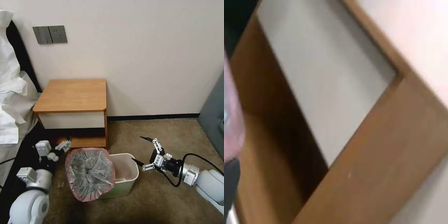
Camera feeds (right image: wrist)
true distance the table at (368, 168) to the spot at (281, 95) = 421 mm
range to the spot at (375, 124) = 385 mm
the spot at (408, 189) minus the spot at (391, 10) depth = -169 mm
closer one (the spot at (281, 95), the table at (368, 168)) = the table at (368, 168)
